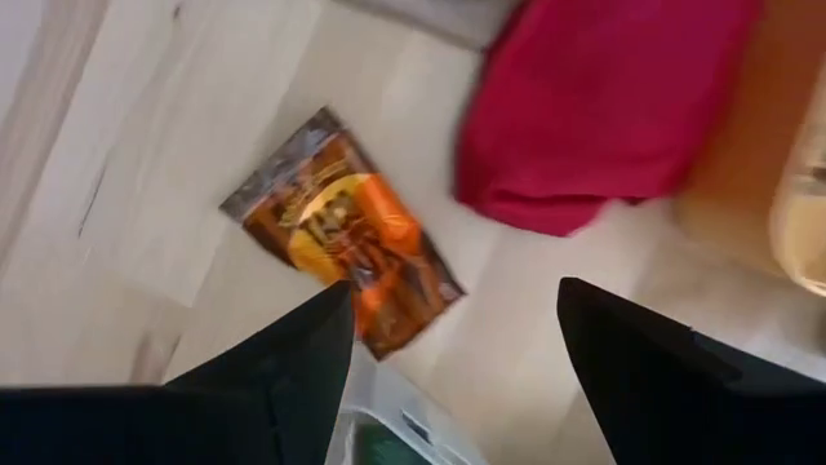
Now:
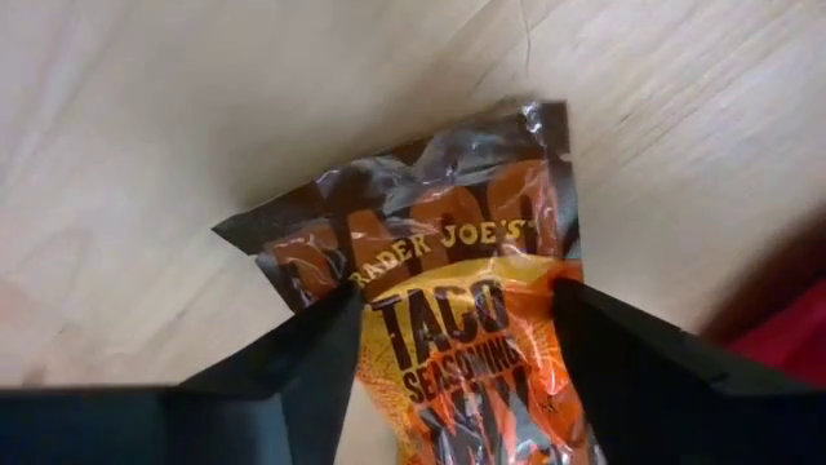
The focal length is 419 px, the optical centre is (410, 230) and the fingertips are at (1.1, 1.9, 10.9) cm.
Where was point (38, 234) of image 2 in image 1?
[142, 249]
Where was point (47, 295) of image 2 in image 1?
[148, 280]
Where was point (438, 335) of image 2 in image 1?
[333, 228]
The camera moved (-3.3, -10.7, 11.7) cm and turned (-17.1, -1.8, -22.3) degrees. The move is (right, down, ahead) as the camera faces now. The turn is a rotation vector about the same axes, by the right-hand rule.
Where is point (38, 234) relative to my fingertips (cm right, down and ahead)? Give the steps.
Same point in image 1: (142, 249)
Lens distortion: small
Corrected for the turn = (142, 249) rotated by (17.1, 1.8, 22.3) degrees = (180, 18)
Parallax in y = 18 - 234 = -216 px
Pixels from centre = 18 - 230 = -212 px
Depth = (focal length * move down - pixels from centre * move ahead) / parallax = (419 * (-10.7) - (-212) * 11.7) / (-216) = (-4483.3 - (-2480.4)) / (-216) = -2002.9 / (-216) = 9.3 cm
Right of the camera: about -8.4 cm
Down from the camera: about 0.1 cm
From the fingertips = (right, down, depth) - fingertips = (-8.4, 0.1, 9.3) - (1.1, 1.9, 10.9) = (-9.5, -1.8, -1.6) cm
Would the fingertips close on that exact spot? no
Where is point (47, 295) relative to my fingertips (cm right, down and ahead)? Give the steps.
Same point in image 1: (148, 280)
Lens distortion: small
Corrected for the turn = (148, 280) rotated by (17.1, 1.8, 22.3) degrees = (180, 53)
Parallax in y = 53 - 295 = -242 px
Pixels from centre = 53 - 230 = -177 px
Depth = (focal length * move down - pixels from centre * move ahead) / parallax = (419 * (-10.7) - (-177) * 11.7) / (-242) = (-4483.3 - (-2070.9)) / (-242) = -2412.4 / (-242) = 10.0 cm
Right of the camera: about -8.8 cm
Down from the camera: about 1.6 cm
From the fingertips = (right, down, depth) - fingertips = (-8.8, 1.6, 10.0) - (1.1, 1.9, 10.9) = (-9.9, -0.3, -0.9) cm
Would the fingertips close on that exact spot? no
